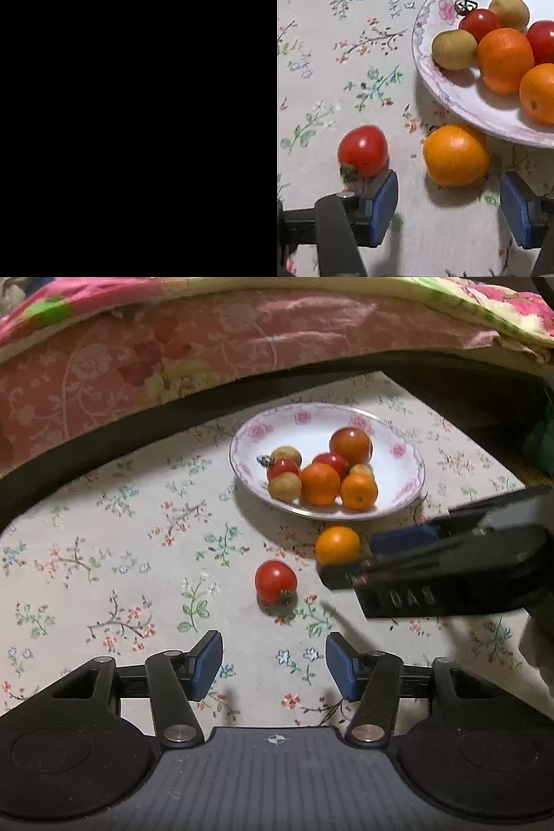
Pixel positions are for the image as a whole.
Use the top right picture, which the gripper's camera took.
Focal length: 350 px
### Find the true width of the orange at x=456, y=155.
It measures about 3.1cm.

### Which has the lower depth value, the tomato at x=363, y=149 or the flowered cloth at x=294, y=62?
The tomato is nearer.

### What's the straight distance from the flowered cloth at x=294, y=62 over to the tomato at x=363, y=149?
Around 13.8cm.

